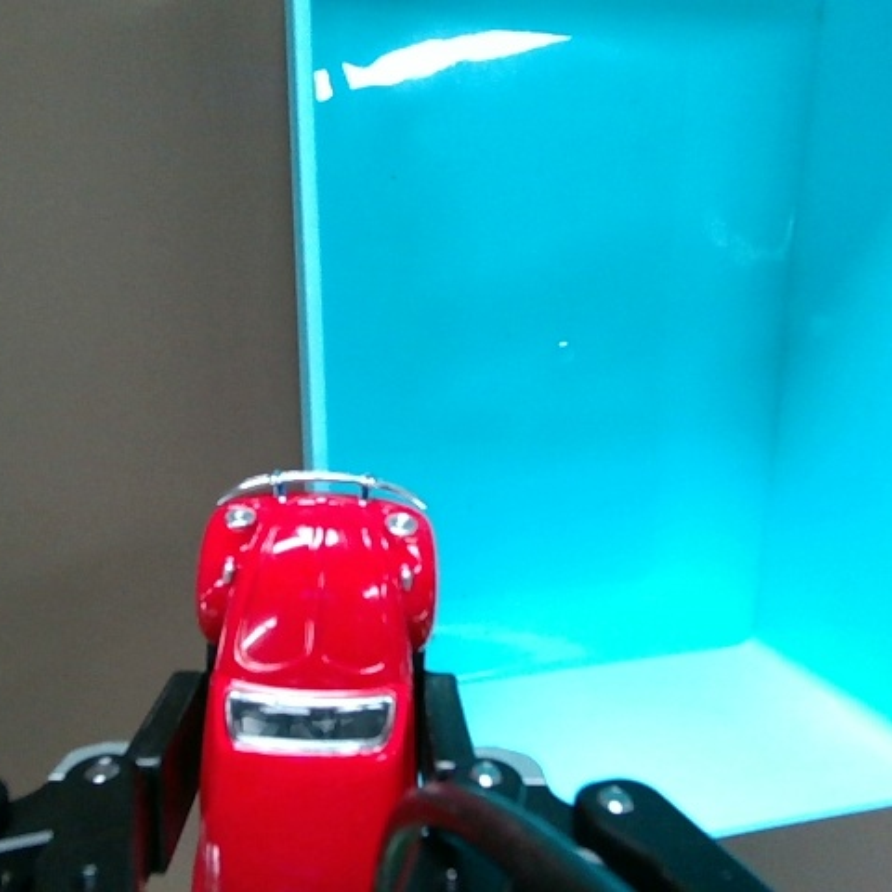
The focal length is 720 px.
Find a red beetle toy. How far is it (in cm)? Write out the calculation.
Location: (314, 577)
Opposite edges: (211, 681), (412, 683)
Size in pixels = √((412 - 211)² + (683 - 681)²) = 201 px
Real size ≈ 3.4 cm
Distance = focal length × real size / size in pixels = 720 × 3.4 / 201 = 12.2 cm
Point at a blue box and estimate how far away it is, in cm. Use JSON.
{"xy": [625, 261], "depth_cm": 30.4}
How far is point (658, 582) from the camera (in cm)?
34.0
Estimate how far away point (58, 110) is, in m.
0.24
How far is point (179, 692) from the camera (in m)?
0.15
